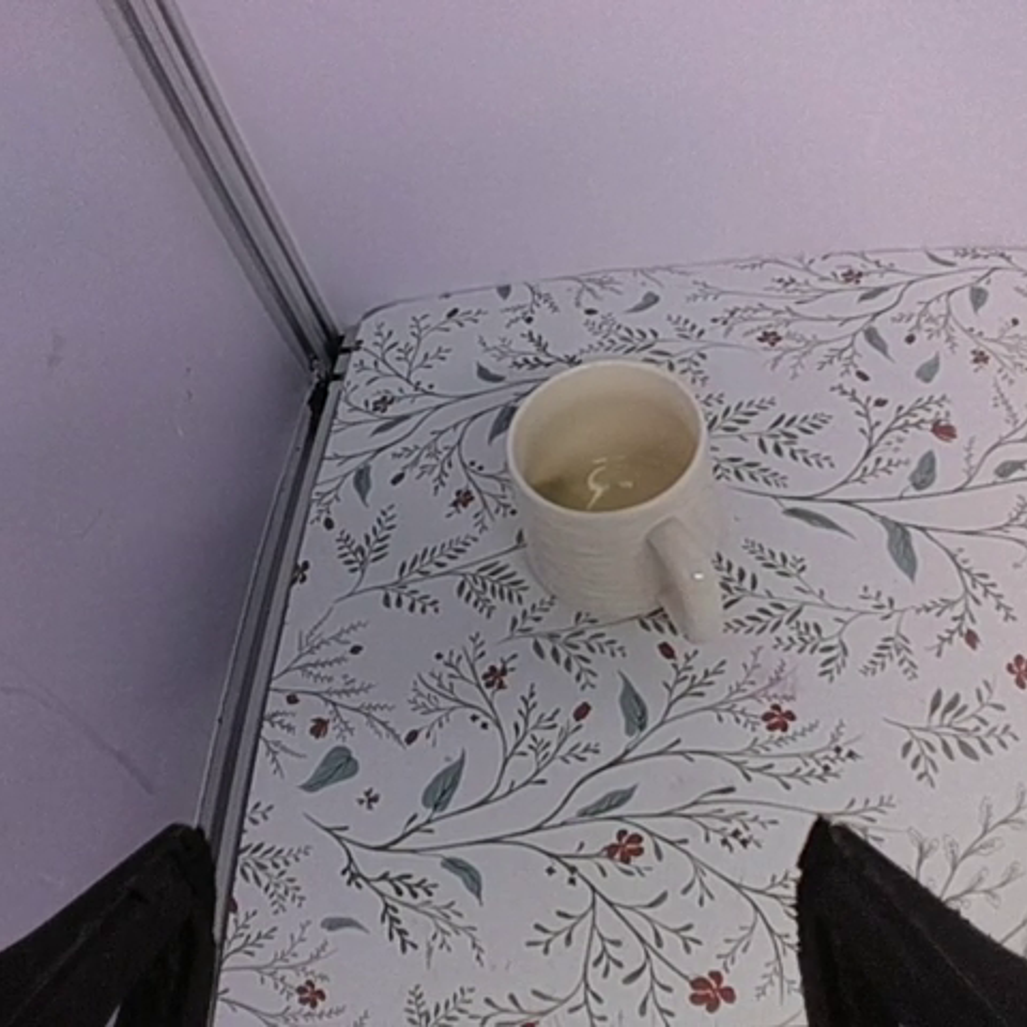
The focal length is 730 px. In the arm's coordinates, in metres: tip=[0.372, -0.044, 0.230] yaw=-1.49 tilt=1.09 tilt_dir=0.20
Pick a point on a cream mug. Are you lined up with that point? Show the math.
Cream mug: at (610, 476)
Spot straight below the gripper: (615, 931)
Error right in the image ≈ 0.014 m
Error up in the image ≈ 0.222 m
Image right, in the arm's axes = (cos(yaw), sin(yaw)) = (cos(-1.49), sin(-1.49)) = (0.081, -0.997)
Image up, in the arm's axes = (-sin(yaw), cos(yaw)) = (0.997, 0.081)
Move = error right · image right + error up · image up = 0.014 · (0.081, -0.997) + 0.222 · (0.997, 0.081) = (0.222, 0.004) m
Target = tip + move = (0.372, -0.044) + (0.222, 0.004) = (0.594, -0.040) m
Distance to move = √(0.222² + 0.004²) = 0.222 m
Lined up (within 0.02 m)? 0.222 ≥ 0.02, so no
